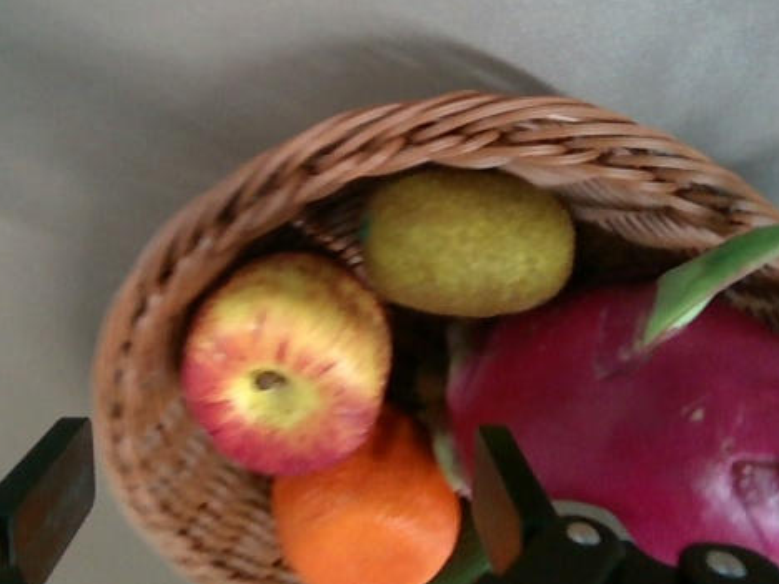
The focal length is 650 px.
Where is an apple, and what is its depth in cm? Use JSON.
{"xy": [288, 355], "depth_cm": 19.7}
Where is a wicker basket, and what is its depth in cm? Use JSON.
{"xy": [640, 188], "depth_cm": 18.5}
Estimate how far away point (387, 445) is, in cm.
23.6
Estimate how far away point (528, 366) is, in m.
0.20
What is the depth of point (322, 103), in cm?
23.7
